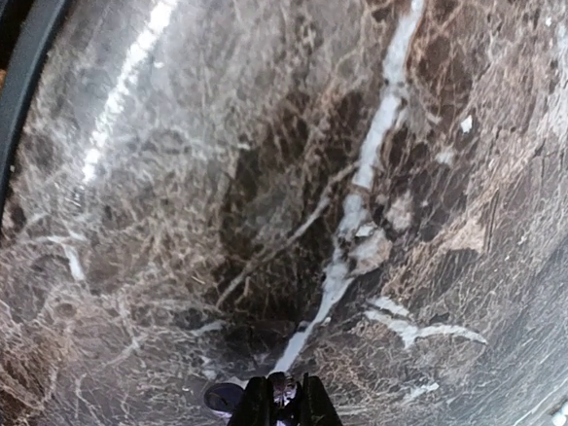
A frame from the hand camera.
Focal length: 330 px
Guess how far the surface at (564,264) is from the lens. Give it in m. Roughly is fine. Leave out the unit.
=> 0.11
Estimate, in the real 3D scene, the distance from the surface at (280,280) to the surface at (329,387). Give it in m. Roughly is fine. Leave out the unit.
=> 0.06
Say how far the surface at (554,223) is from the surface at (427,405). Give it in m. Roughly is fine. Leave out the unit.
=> 0.10
